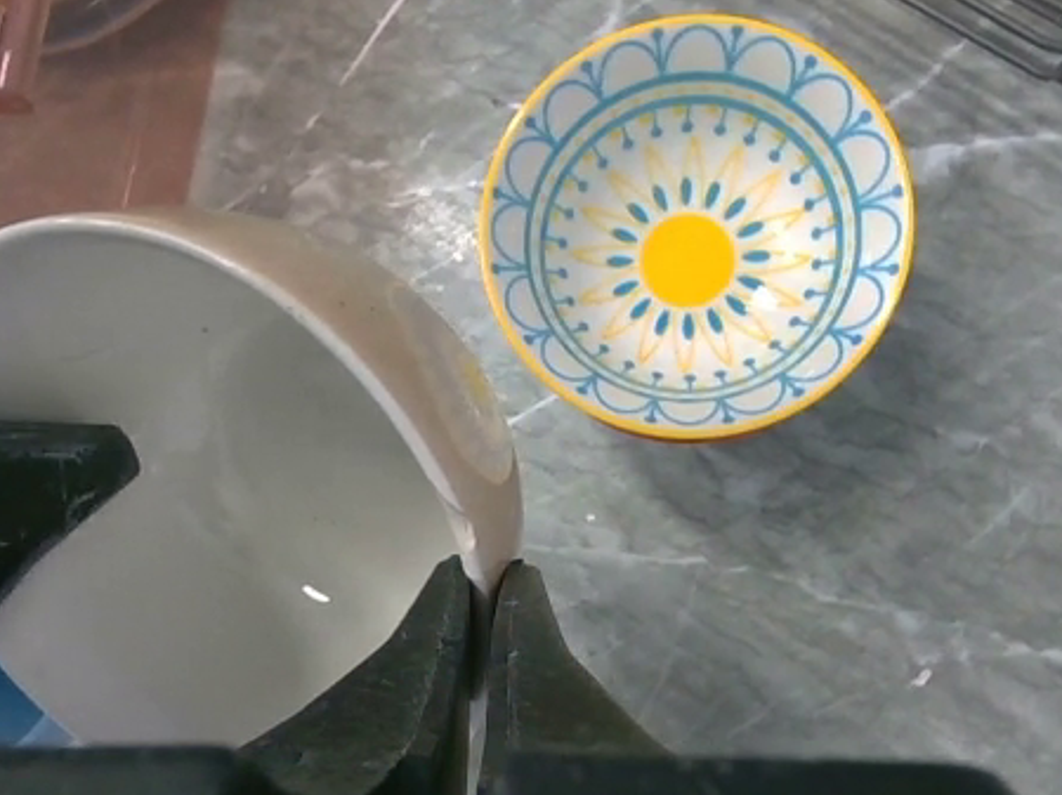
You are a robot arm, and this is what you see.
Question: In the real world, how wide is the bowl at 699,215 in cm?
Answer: 12.2 cm

